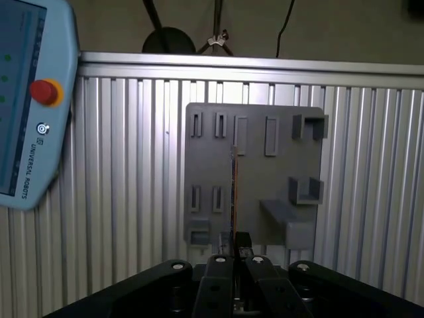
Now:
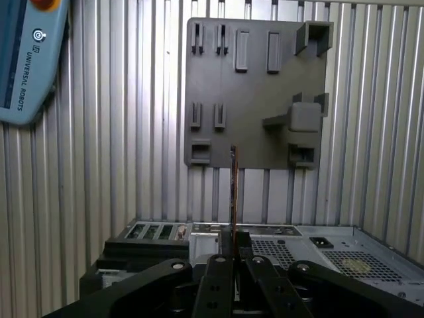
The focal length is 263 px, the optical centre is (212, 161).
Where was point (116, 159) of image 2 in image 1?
[118, 236]
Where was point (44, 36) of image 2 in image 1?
[47, 128]
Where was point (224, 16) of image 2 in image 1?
[222, 99]
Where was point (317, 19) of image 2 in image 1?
[312, 104]
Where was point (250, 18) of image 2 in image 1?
[247, 101]
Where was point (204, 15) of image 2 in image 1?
[202, 99]
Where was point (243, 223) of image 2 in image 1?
hidden
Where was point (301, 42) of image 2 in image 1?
[297, 132]
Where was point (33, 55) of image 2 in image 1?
[37, 147]
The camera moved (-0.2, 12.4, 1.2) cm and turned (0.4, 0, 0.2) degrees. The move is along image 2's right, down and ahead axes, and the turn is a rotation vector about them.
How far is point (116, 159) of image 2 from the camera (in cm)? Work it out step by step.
Same point in image 1: (118, 236)
Lens distortion: small
Without the rotation = (118, 236) rotated by (-0.4, 0, -0.2) degrees = (118, 238)
Disparity in y = 238 - 159 = 79 px
Pixels from centre = 238 - 161 = 77 px
Depth = (focal length × move down - pixels from centre × move ahead) / disparity = (263 × 12.4 - 77 × 1.2) / 79 = (3261.2 - 92.4) / 79 = 3168.8 / 79 = 40.1 cm
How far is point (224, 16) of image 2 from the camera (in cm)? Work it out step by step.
Same point in image 1: (222, 99)
Lens distortion: small
Without the rotation = (222, 99) rotated by (-0.4, 0, -0.2) degrees = (222, 101)
Disparity in y = 101 - 16 = 85 px
Pixels from centre = 101 - 161 = -60 px
Depth = (focal length × move down - pixels from centre × move ahead) / disparity = (263 × 12.4 - (-60) × 1.2) / 85 = (3261.2 - (-72)) / 85 = 3333.2 / 85 = 39.2 cm
